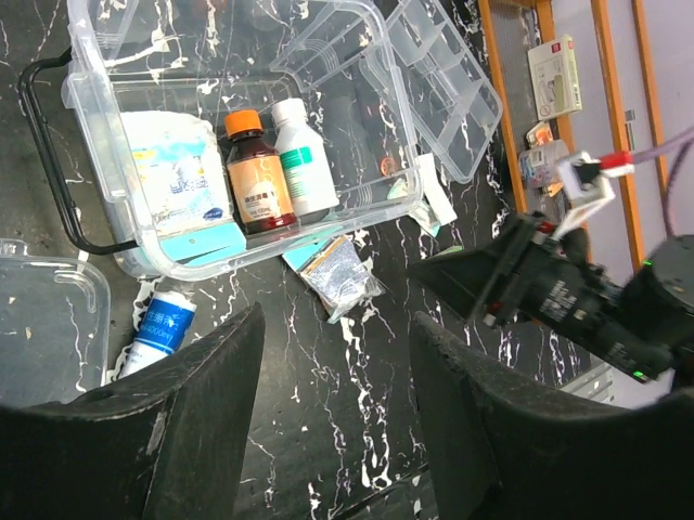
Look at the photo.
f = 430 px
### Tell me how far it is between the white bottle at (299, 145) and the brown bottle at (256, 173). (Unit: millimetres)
50

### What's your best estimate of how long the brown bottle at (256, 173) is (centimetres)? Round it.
10

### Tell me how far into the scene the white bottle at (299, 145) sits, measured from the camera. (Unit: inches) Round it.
14

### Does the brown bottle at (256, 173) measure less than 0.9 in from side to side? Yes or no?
No.

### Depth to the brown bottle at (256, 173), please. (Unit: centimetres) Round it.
34

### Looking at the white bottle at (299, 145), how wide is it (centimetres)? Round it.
4

